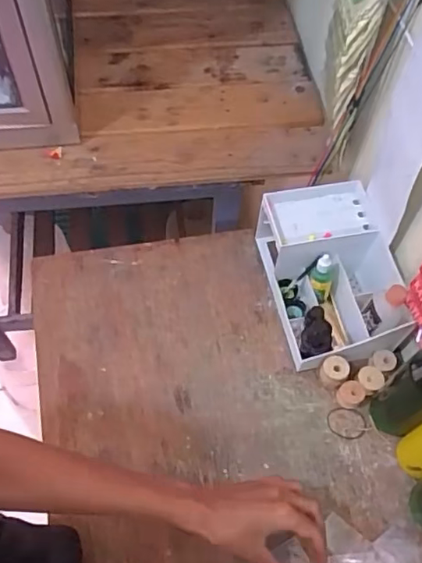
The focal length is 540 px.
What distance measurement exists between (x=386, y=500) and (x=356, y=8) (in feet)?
1.906

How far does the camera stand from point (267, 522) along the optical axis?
506 millimetres

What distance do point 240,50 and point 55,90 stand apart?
32.3 cm

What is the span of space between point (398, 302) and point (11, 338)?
0.905 meters

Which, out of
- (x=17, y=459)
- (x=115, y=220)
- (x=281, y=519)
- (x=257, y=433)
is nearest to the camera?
(x=17, y=459)

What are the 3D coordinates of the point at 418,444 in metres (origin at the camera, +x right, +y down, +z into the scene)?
(0.245, 0.194, 0.618)

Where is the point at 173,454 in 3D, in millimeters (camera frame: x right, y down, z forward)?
(-47, 219, 661)

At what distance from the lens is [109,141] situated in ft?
2.666

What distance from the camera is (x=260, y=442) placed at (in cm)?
66.9

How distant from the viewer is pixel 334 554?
23.55 inches

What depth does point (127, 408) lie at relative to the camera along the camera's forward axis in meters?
0.690

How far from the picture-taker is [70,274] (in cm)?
78.7

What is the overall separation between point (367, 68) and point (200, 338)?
1.309ft

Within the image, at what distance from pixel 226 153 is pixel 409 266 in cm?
30.7

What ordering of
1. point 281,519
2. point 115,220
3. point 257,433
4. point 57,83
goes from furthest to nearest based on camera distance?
point 115,220
point 57,83
point 257,433
point 281,519

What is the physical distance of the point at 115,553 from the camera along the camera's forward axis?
602 millimetres

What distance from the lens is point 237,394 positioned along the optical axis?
707 millimetres

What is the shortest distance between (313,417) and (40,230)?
1.047 m

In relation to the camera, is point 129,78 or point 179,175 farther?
point 129,78

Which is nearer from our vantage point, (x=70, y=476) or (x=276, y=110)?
(x=70, y=476)

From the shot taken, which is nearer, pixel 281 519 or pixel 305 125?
pixel 281 519

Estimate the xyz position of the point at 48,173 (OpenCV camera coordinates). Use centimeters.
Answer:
(-23.1, -15.1, 78.9)

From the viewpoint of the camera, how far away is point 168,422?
2.226ft
